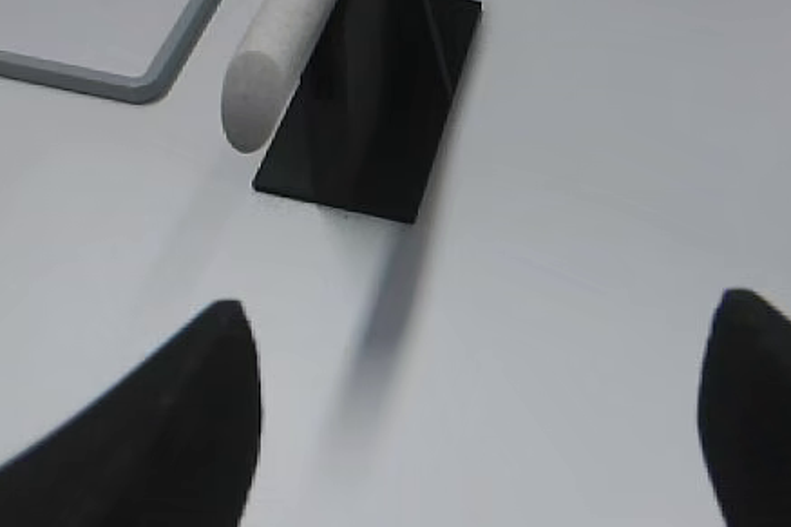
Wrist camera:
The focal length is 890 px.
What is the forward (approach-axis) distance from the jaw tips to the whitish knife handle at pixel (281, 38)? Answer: Roughly 6.6 in ahead of the tips.
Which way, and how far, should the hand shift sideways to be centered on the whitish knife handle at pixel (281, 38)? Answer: 2.3 in to the left.
